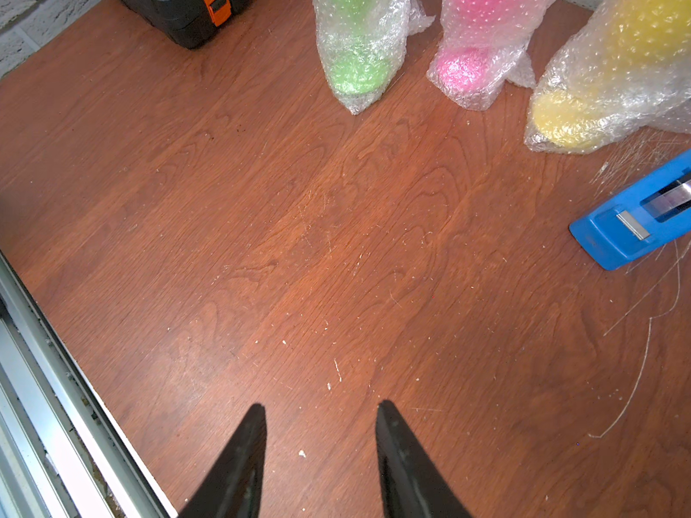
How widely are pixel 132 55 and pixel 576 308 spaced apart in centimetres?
61.7

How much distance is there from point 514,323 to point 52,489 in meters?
0.445

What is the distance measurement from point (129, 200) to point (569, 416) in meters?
0.484

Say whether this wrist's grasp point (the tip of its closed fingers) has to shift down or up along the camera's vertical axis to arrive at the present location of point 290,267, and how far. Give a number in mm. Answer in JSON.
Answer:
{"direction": "up", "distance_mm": 42}

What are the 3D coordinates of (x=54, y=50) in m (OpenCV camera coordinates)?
(-0.445, -0.297, 0.407)

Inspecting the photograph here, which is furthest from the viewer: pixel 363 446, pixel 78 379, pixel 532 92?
pixel 532 92

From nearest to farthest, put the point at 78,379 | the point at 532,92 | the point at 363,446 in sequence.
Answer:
1. the point at 363,446
2. the point at 78,379
3. the point at 532,92

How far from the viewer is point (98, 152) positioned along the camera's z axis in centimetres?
34.9

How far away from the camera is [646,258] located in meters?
0.287

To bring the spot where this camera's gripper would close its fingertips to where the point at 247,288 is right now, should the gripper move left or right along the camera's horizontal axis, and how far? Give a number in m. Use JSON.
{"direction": "left", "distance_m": 0.100}

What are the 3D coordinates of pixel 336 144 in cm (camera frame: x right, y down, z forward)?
(-1.2, -12.4, 33.7)

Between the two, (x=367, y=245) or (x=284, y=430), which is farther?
(x=367, y=245)

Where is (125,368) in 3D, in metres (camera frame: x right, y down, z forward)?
(-0.219, 0.102, 0.274)

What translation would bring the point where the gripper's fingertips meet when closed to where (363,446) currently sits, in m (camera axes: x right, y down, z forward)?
(0.016, 0.099, 0.155)

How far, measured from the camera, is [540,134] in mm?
316

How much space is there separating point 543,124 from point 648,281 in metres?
0.166

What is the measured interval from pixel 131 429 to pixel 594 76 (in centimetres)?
52.3

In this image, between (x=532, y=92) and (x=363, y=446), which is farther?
(x=532, y=92)

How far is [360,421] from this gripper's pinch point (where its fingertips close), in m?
0.181

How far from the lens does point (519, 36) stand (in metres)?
0.296

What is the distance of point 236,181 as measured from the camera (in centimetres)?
32.8

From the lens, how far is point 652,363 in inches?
10.33

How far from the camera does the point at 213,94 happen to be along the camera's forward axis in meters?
0.367

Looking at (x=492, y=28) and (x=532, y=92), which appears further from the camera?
(x=532, y=92)

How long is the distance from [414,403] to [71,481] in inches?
12.55

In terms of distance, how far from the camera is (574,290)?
281 millimetres

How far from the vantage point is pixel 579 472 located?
0.241 metres
